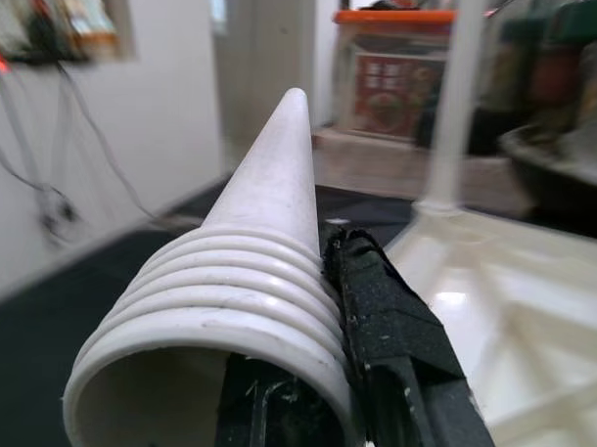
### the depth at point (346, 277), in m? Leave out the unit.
0.074

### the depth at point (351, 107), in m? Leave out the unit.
0.954

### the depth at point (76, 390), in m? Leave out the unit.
0.062

